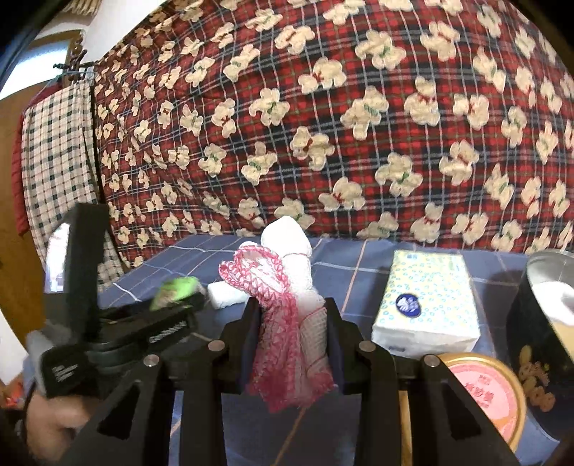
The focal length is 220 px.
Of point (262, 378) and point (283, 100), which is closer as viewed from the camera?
point (262, 378)

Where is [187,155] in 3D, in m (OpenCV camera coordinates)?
(-0.229, -0.205, 0.428)

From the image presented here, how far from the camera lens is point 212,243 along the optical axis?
1.589 ft

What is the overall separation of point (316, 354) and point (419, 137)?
0.331 meters

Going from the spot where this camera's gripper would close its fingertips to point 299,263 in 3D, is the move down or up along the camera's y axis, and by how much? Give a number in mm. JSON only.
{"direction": "up", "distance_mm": 27}

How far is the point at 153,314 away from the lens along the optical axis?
0.128 meters

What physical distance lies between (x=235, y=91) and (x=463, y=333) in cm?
46.8

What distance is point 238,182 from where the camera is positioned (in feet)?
1.358

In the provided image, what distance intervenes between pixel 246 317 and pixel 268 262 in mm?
39

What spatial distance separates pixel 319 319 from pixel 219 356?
0.051 metres

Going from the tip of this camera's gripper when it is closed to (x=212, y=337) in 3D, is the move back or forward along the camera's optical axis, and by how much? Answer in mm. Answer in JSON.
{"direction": "forward", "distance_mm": 98}

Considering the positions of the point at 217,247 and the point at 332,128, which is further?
the point at 217,247

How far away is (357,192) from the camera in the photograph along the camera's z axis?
1.133 feet

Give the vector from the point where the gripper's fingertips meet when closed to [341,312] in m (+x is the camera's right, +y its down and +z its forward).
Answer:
(0.059, 0.039, 0.115)

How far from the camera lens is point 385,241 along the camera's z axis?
0.368 m

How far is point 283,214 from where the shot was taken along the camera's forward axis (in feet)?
1.389

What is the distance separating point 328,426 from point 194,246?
1.512ft

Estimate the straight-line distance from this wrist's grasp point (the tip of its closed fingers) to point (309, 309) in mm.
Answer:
26

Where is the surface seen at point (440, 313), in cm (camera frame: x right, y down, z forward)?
(12.3, 5.4, 14.2)

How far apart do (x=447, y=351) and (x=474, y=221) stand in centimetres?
28.7

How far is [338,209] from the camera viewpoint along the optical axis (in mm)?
375

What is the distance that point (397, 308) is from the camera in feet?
0.534

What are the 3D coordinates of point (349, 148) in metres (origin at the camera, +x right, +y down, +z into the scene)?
(0.094, -0.154, 0.312)

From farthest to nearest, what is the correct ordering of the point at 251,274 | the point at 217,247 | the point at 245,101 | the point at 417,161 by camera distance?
the point at 217,247, the point at 245,101, the point at 417,161, the point at 251,274

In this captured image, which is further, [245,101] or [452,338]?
[245,101]

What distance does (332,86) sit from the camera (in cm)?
26.6

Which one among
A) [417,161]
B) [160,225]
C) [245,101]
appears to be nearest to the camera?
[417,161]
